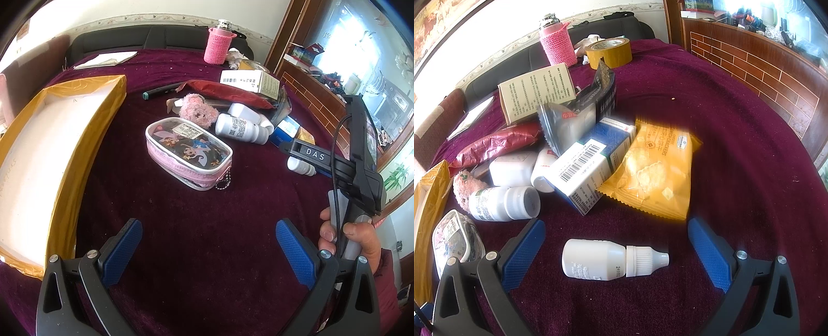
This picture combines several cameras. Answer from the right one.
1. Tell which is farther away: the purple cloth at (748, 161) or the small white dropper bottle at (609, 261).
The purple cloth is more distant.
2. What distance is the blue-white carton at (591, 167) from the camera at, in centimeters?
11.4 cm or so.
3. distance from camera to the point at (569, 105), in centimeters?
It's roughly 14.5 cm from the lens.
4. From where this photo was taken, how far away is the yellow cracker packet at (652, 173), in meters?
About 0.115 m.
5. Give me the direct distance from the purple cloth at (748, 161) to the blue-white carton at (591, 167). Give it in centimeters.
Estimated: 14.0 cm.
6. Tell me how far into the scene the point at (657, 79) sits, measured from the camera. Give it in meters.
Estimated at 0.249 m.
